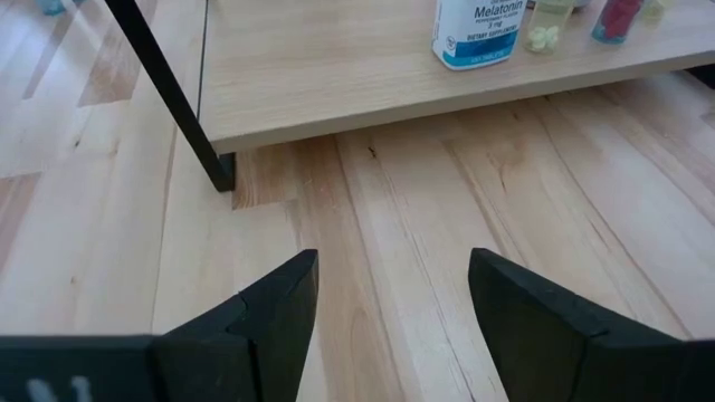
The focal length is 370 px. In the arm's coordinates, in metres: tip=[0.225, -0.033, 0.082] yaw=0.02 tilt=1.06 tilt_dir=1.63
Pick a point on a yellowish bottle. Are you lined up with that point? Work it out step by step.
Yellowish bottle: pixel (552, 27)
Spot straight below the gripper: (398, 362)
Gap right in the picture ≈ 0.113 m
Gap up in the picture ≈ 0.194 m
Picture right, in the arm's axes = (cos(yaw), sin(yaw)) = (cos(0.02), sin(0.02)) = (1.000, 0.020)
Picture up, in the arm's axes = (-sin(yaw), cos(yaw)) = (-0.020, 1.000)
Move = gap right * picture right + gap up * picture up = 0.113 * (1.000, 0.020) + 0.194 * (-0.020, 1.000) = (0.109, 0.196) m
New position = tip + move = (0.225, -0.033) + (0.109, 0.196) = (0.334, 0.163) m
Length of the move = sqrt(0.109^2 + 0.196^2) = 0.224 m
Lined up (within 0.02 m)? 0.224 >= 0.02, so no
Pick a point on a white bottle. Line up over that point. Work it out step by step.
White bottle: pixel (477, 24)
Spot straight below the gripper: (398, 362)
Gap right in the picture ≈ 0.054 m
Gap up in the picture ≈ 0.166 m
Picture right, in the arm's axes = (cos(yaw), sin(yaw)) = (cos(0.02), sin(0.02)) = (1.000, 0.020)
Picture up, in the arm's axes = (-sin(yaw), cos(yaw)) = (-0.020, 1.000)
Move = gap right * picture right + gap up * picture up = 0.054 * (1.000, 0.020) + 0.166 * (-0.020, 1.000) = (0.051, 0.167) m
New position = tip + move = (0.225, -0.033) + (0.051, 0.167) = (0.276, 0.134) m
Length of the move = sqrt(0.051^2 + 0.167^2) = 0.175 m
Already lined up (within 0.02 m)? 0.175 >= 0.02, so no
